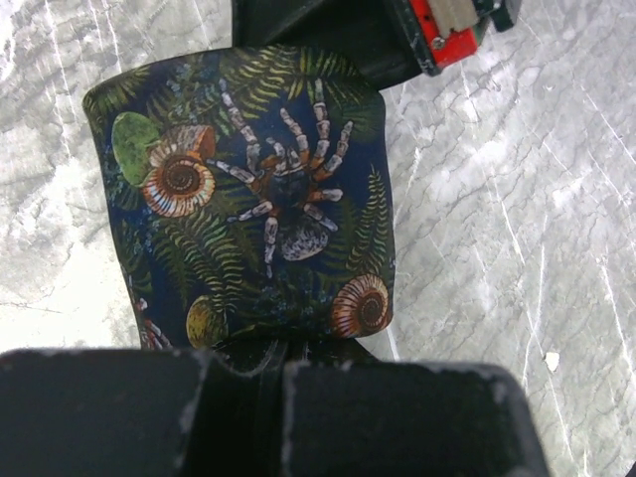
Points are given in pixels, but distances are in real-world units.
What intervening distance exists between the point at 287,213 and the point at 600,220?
0.638ft

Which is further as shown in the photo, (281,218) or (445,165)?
(445,165)

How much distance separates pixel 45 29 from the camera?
0.450 ft

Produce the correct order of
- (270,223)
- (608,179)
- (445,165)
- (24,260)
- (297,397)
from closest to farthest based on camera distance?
(297,397) → (270,223) → (24,260) → (445,165) → (608,179)

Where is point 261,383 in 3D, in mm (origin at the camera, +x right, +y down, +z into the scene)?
(-7, 17, 47)

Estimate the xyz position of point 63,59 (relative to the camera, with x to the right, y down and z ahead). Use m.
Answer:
(-0.091, -0.065, 0.138)

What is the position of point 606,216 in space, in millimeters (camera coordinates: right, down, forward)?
(153, -13, 203)

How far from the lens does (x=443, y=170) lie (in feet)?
0.58

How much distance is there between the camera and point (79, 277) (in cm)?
13.4

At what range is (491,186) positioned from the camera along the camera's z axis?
0.18 m

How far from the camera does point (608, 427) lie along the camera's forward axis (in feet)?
0.63

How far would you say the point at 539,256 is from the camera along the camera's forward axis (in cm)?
18.9

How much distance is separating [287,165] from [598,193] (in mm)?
195

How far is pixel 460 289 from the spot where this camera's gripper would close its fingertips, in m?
0.07

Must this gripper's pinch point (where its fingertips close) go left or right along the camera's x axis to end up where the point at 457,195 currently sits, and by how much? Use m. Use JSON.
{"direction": "right", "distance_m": 0.071}

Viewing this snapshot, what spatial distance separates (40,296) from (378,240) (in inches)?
4.56

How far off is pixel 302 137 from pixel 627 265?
20.9 cm

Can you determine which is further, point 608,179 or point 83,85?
point 608,179

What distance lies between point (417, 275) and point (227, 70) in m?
0.12

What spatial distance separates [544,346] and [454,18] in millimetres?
170

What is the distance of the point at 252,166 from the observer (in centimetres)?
8.4

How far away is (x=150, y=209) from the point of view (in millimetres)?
87

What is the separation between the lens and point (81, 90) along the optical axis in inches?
5.47

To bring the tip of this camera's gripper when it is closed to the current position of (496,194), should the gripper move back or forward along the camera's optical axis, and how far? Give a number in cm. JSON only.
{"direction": "forward", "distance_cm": 3.5}

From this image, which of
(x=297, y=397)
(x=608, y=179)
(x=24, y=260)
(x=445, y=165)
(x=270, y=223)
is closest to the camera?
(x=297, y=397)

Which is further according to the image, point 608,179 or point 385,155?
point 608,179

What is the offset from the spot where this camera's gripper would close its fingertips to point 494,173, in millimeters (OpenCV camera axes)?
(91, -50, 36)
